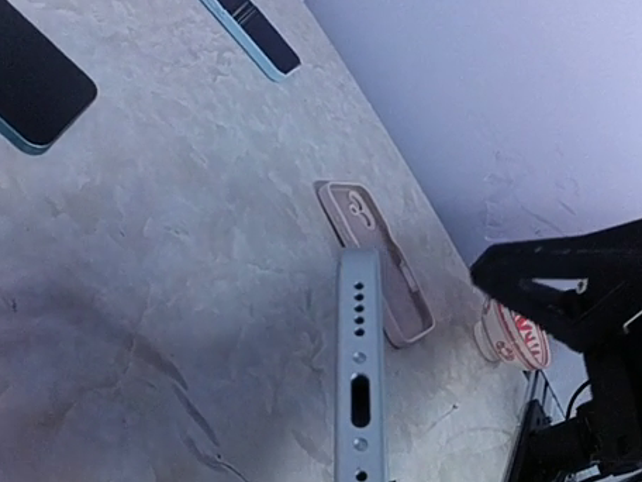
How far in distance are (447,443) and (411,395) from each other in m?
0.054

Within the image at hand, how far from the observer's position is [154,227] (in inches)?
10.14

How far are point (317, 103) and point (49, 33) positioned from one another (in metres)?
0.307

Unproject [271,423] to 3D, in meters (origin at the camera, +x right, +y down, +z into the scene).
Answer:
(-0.027, 0.096, 0.251)

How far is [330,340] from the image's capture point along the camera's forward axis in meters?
0.327

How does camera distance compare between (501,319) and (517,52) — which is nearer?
(501,319)

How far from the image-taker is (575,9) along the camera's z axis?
1.888ft

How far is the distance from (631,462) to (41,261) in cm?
24.8

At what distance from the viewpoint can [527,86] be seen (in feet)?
2.063

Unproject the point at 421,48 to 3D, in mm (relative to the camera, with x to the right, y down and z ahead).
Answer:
(146, -286, 691)

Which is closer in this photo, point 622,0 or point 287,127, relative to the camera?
point 287,127

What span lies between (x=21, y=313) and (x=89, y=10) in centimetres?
22.7

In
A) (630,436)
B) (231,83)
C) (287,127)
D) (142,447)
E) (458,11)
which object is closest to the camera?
(630,436)

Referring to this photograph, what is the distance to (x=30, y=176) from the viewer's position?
0.682 feet

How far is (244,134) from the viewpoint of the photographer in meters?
0.374

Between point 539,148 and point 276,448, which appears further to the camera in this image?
point 539,148

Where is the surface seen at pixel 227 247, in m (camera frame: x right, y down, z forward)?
(-0.056, 0.004, 0.297)

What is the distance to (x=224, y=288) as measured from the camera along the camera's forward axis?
0.907 feet

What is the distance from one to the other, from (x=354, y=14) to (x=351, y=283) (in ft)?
2.440

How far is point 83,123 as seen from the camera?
0.250 meters

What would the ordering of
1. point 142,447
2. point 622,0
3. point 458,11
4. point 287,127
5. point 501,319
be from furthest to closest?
point 458,11 > point 622,0 > point 501,319 > point 287,127 > point 142,447

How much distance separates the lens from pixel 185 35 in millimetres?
379

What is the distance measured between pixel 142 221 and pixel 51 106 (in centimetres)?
8.0
